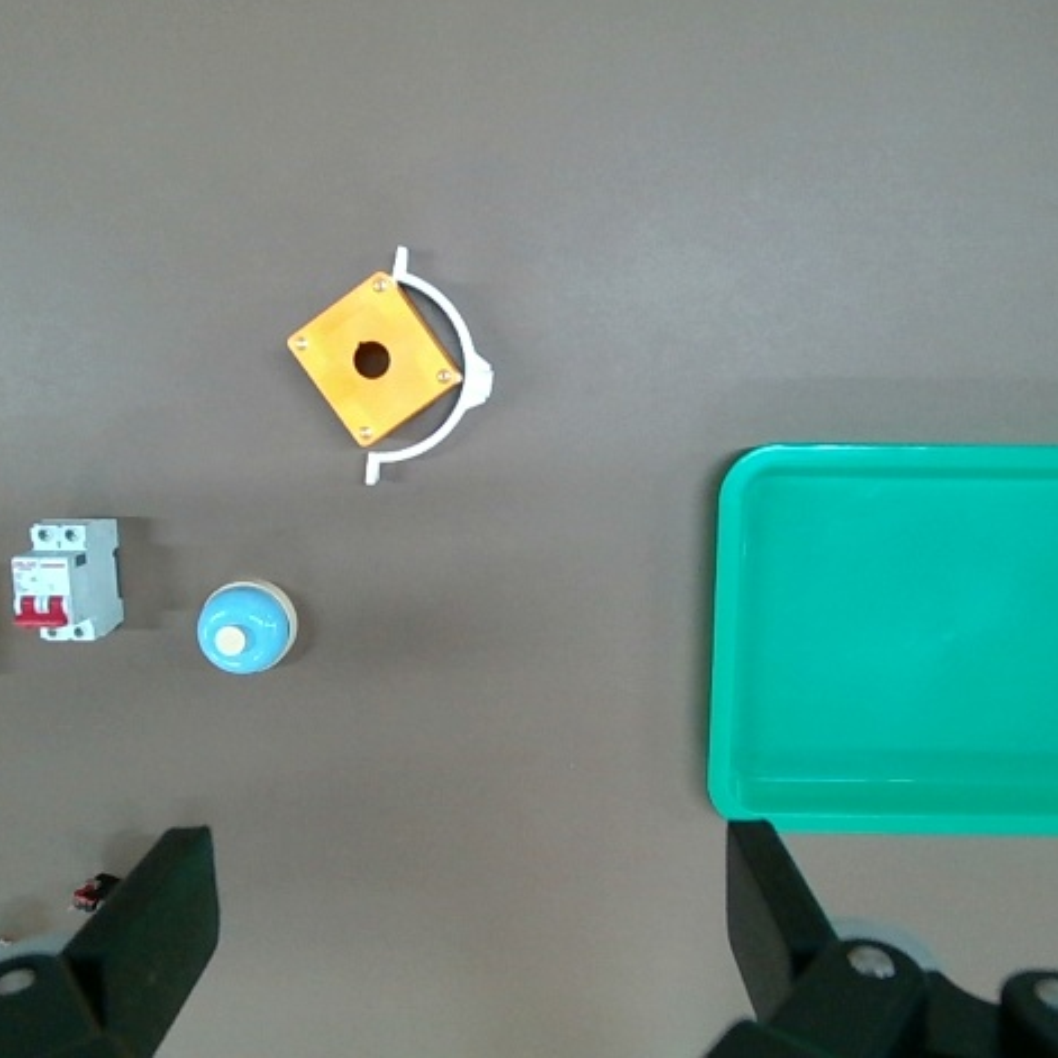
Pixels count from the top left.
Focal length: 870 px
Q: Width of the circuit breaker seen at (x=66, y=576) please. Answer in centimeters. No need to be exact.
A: About 6 cm
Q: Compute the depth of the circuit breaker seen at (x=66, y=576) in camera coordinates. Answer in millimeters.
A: About 535 mm
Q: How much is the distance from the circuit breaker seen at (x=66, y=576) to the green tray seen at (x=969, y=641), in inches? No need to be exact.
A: About 23 in
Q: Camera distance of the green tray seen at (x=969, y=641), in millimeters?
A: About 586 mm
